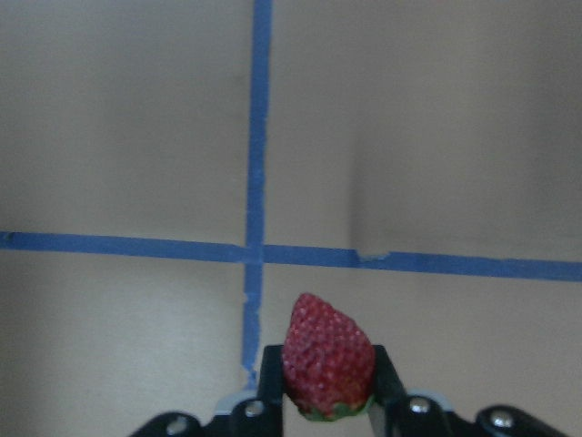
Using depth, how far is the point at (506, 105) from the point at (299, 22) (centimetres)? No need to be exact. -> approximately 11 cm
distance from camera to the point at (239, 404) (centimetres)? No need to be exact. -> approximately 11 cm
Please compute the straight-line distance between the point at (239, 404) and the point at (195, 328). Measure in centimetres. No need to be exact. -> approximately 11 cm
